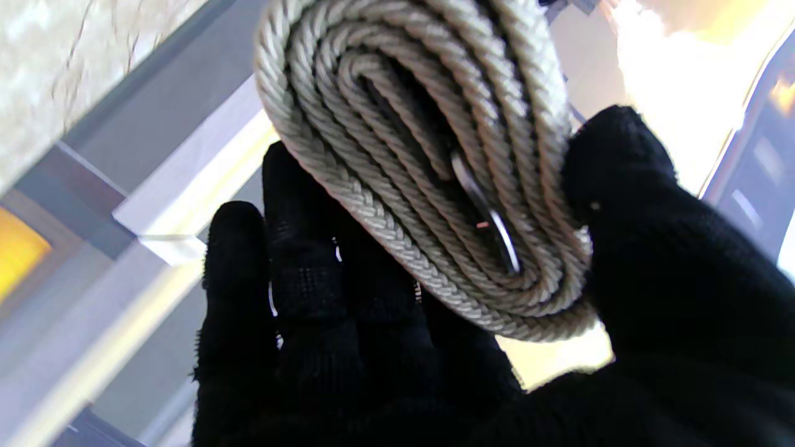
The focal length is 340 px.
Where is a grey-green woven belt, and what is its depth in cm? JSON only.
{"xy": [473, 50], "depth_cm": 6.8}
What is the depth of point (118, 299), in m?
0.32
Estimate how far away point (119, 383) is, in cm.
31.1
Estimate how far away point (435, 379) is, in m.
0.09
